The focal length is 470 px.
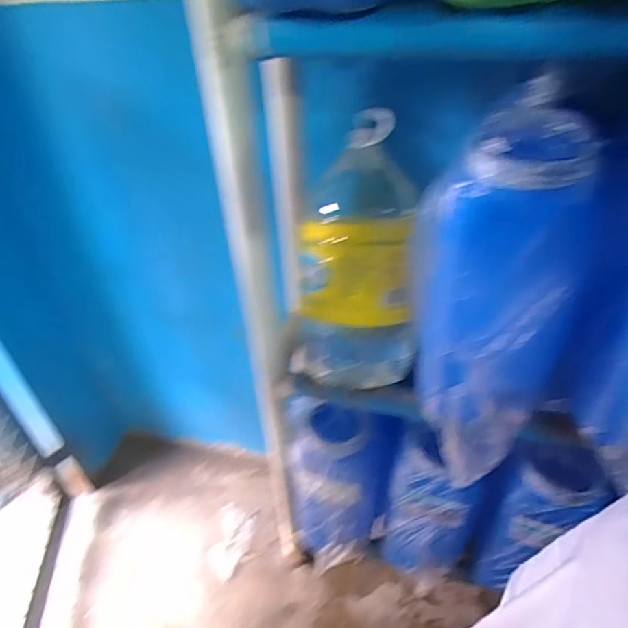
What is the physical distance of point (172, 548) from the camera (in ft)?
4.59

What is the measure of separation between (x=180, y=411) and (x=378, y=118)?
1.13 m

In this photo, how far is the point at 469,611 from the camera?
1.23 metres

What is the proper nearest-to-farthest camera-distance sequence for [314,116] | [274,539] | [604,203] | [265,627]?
1. [604,203]
2. [314,116]
3. [265,627]
4. [274,539]

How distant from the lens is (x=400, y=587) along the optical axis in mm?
1263

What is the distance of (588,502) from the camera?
0.79 metres

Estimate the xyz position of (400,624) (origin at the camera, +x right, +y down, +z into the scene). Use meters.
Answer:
(0.217, 0.781, 1.211)

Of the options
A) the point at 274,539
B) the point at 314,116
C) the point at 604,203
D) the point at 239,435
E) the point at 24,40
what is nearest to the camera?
the point at 604,203

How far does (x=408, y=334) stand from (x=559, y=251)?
355mm

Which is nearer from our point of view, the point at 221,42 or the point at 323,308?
the point at 221,42

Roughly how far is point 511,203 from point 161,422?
1370 mm

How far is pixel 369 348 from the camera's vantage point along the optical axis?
0.86m

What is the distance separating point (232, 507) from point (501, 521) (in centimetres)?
84.5

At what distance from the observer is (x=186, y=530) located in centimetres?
143.7

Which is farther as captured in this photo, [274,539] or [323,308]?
[274,539]

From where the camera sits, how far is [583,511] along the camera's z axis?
806mm

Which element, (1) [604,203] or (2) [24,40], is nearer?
(1) [604,203]

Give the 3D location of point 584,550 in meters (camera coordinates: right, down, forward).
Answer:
(0.145, 0.127, 0.259)

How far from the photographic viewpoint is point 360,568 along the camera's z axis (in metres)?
1.31

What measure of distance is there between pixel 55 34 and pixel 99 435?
1.16 meters

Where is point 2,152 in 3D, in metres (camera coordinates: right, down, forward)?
(-0.663, -0.344, 0.991)

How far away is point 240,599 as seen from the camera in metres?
1.26

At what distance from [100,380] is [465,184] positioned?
1.30 metres
